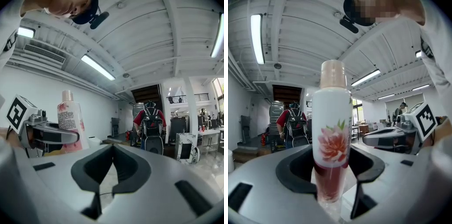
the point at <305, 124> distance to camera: 126 cm
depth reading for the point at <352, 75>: 262 cm
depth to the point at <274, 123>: 170 cm
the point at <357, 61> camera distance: 182 cm
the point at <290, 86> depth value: 236 cm
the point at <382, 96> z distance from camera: 454 cm
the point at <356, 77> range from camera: 276 cm
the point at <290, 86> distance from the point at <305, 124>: 235 cm
